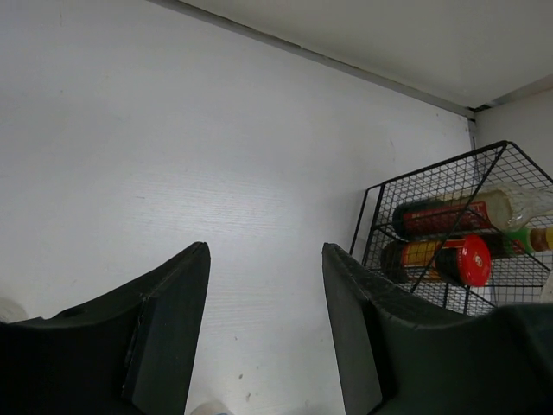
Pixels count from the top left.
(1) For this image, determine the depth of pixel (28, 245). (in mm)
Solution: about 340 millimeters
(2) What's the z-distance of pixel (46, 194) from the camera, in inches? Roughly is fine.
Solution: about 14 inches
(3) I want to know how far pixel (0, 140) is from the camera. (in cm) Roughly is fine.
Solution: about 34 centimeters
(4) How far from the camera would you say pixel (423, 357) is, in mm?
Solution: about 51 millimeters
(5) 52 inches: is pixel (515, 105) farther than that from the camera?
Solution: no
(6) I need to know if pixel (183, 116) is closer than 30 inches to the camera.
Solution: yes
